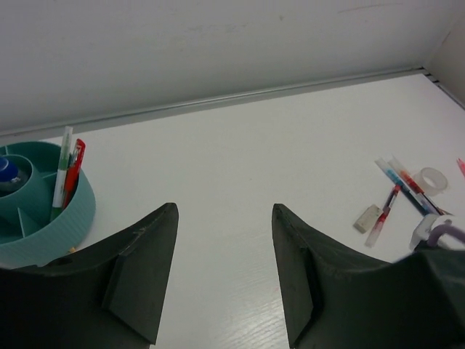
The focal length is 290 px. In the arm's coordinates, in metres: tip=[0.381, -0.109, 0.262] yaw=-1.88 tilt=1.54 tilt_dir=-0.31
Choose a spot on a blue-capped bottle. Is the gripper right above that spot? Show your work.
Blue-capped bottle: pixel (6, 171)
Spot straight below the gripper: (212, 317)
Gap right in the picture ≈ -0.230 m
Gap up in the picture ≈ 0.112 m
Picture right, in the arm's axes = (cos(yaw), sin(yaw)) = (cos(-1.88), sin(-1.88)) = (-0.304, -0.953)
Picture up, in the arm's axes = (-sin(yaw), cos(yaw)) = (0.953, -0.304)
Move = gap right × picture right + gap up × picture up = -0.230 × (-0.304, -0.953) + 0.112 × (0.953, -0.304) = (0.177, 0.185) m
New position = tip + move = (0.381, -0.109) + (0.177, 0.185) = (0.558, 0.076) m
Distance to move = √(0.177² + 0.185²) = 0.256 m
Lined up (within 0.02 m)? 0.256 ≥ 0.02, so no
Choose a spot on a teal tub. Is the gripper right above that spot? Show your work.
Teal tub: pixel (45, 207)
Spot straight below the gripper: (212, 317)
Gap right in the picture ≈ -0.210 m
Gap up in the picture ≈ 0.102 m
Picture right, in the arm's axes = (cos(yaw), sin(yaw)) = (cos(-1.88), sin(-1.88)) = (-0.304, -0.953)
Picture up, in the arm's axes = (-sin(yaw), cos(yaw)) = (0.953, -0.304)
Move = gap right × picture right + gap up × picture up = -0.210 × (-0.304, -0.953) + 0.102 × (0.953, -0.304) = (0.161, 0.169) m
New position = tip + move = (0.381, -0.109) + (0.161, 0.169) = (0.542, 0.060) m
Distance to move = √(0.161² + 0.169²) = 0.233 m
Lined up (within 0.02 m)? 0.233 ≥ 0.02, so no
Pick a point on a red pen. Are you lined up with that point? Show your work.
Red pen: pixel (70, 171)
Spot straight below the gripper: (212, 317)
Gap right in the picture ≈ -0.184 m
Gap up in the picture ≈ 0.141 m
Picture right, in the arm's axes = (cos(yaw), sin(yaw)) = (cos(-1.88), sin(-1.88)) = (-0.304, -0.953)
Picture up, in the arm's axes = (-sin(yaw), cos(yaw)) = (0.953, -0.304)
Move = gap right × picture right + gap up × picture up = -0.184 × (-0.304, -0.953) + 0.141 × (0.953, -0.304) = (0.190, 0.132) m
New position = tip + move = (0.381, -0.109) + (0.190, 0.132) = (0.571, 0.023) m
Distance to move = √(0.190² + 0.132²) = 0.231 m
Lined up (within 0.02 m)? 0.231 ≥ 0.02, so no
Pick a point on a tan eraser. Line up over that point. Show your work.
Tan eraser: pixel (368, 218)
Spot straight below the gripper: (212, 317)
Gap right in the picture ≈ 0.243 m
Gap up in the picture ≈ 0.145 m
Picture right, in the arm's axes = (cos(yaw), sin(yaw)) = (cos(-1.88), sin(-1.88)) = (-0.304, -0.953)
Picture up, in the arm's axes = (-sin(yaw), cos(yaw)) = (0.953, -0.304)
Move = gap right × picture right + gap up × picture up = 0.243 × (-0.304, -0.953) + 0.145 × (0.953, -0.304) = (0.064, -0.276) m
New position = tip + move = (0.381, -0.109) + (0.064, -0.276) = (0.445, -0.385) m
Distance to move = √(0.064² + (-0.276)²) = 0.283 m
Lined up before moving (within 0.02 m)? 0.283 ≥ 0.02, so no
